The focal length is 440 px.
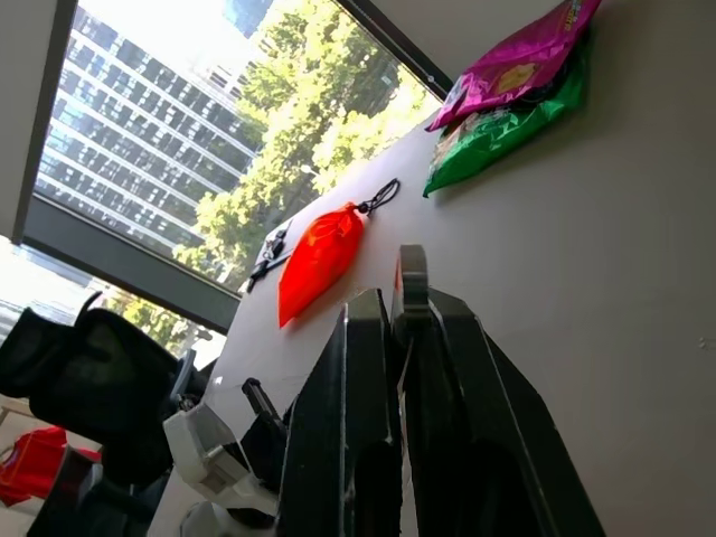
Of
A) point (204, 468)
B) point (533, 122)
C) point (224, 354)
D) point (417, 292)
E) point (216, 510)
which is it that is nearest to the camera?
point (417, 292)

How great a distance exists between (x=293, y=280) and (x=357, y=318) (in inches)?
22.82

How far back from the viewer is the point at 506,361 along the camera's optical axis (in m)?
0.070

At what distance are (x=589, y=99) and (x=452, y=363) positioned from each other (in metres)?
0.424

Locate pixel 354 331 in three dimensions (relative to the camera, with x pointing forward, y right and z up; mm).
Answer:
(77, 0, -10)

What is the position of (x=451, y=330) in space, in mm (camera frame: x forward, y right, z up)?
(73, 16, -9)

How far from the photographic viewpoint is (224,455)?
24.4 centimetres

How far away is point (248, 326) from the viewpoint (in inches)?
32.89

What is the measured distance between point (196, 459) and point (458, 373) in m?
0.217

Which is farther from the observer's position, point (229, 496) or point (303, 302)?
point (303, 302)

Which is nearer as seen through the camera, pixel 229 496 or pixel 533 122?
pixel 229 496

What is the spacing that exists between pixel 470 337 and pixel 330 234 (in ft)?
1.797

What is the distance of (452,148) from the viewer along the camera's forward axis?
485 mm

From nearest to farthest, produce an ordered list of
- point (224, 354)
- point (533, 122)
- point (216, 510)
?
point (216, 510) → point (533, 122) → point (224, 354)

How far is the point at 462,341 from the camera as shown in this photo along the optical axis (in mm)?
71

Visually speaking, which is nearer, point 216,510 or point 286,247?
point 216,510

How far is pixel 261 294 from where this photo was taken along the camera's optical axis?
2.858 ft

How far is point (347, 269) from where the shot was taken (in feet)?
2.052

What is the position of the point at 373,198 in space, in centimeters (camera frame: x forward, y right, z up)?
(66.3, 2.5, 11.3)

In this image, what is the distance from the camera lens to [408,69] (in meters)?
0.822

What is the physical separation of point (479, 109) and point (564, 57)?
3.83 inches

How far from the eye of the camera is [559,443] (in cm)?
6.0
